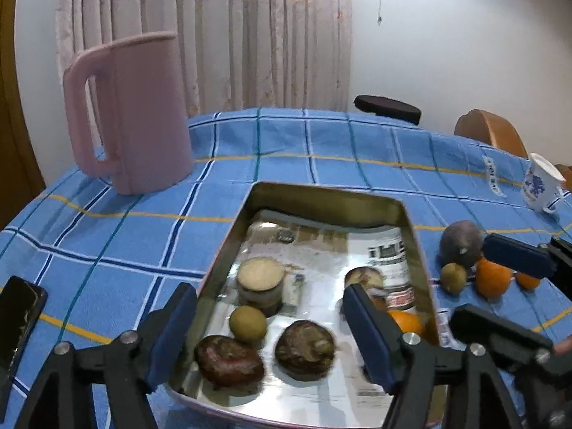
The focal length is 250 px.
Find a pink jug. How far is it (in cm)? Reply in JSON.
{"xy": [131, 116], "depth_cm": 25.6}
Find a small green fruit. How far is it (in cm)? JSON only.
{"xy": [248, 326], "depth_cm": 14.5}
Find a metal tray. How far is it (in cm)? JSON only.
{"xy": [221, 250], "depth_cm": 16.8}
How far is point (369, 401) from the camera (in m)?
0.118
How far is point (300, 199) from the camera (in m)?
0.246
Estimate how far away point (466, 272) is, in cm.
17.3
